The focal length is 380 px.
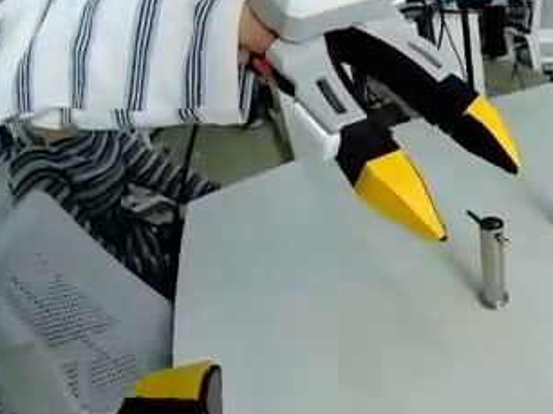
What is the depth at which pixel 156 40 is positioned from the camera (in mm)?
236

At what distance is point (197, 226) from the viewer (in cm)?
44.5

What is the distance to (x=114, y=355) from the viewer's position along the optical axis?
0.257m

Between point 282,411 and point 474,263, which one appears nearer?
point 282,411

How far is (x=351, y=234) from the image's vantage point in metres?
0.328

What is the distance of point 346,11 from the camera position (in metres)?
0.185

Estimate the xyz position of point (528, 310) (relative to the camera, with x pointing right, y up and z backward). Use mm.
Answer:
(147, -65, -189)

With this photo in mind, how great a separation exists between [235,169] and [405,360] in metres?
2.677

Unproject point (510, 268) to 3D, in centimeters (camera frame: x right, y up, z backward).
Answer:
(15.6, -4.4, -22.3)

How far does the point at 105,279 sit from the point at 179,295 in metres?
0.074

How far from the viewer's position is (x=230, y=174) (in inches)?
108.55

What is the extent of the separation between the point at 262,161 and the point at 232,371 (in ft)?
8.400

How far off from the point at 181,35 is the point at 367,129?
0.481ft

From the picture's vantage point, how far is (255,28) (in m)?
0.216

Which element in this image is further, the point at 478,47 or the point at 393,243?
the point at 478,47

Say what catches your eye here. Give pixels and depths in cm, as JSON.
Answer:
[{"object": "cotter pin", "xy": [488, 226], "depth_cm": 17.8}]

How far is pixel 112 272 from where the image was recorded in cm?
31.0

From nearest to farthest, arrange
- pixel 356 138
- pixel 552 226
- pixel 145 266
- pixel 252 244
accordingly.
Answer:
pixel 356 138 → pixel 552 226 → pixel 252 244 → pixel 145 266
